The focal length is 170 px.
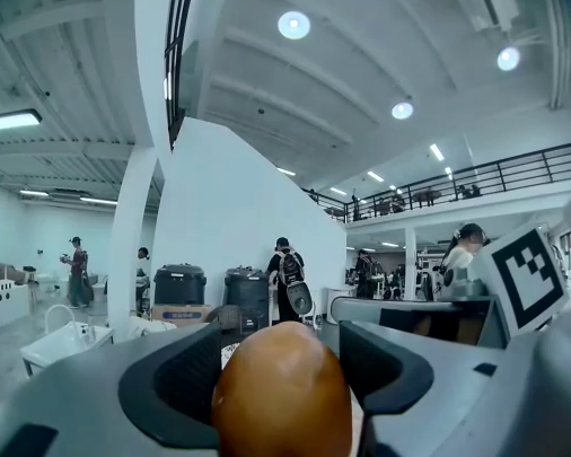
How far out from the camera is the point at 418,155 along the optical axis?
5432 millimetres

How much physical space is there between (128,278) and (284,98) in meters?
5.88

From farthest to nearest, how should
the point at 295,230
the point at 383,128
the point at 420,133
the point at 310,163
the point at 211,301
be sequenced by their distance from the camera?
the point at 310,163
the point at 383,128
the point at 420,133
the point at 295,230
the point at 211,301

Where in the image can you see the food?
[283,423]

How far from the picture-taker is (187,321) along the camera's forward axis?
4.464 feet

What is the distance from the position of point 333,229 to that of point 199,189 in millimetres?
2831

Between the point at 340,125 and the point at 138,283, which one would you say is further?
the point at 340,125

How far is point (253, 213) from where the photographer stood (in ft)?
9.28

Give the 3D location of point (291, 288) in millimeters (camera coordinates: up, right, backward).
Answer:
(-787, 86, -2151)

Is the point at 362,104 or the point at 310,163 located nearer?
the point at 362,104

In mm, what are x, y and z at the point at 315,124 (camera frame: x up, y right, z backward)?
(3637, 1060, -5496)

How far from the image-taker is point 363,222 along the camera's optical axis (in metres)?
5.48

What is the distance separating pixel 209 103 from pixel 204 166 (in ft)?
12.48

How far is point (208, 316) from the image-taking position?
1.46 meters

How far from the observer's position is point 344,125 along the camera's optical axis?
5.57m

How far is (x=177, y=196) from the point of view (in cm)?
226.4

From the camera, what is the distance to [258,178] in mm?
2984

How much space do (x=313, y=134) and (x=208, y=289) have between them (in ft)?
20.46
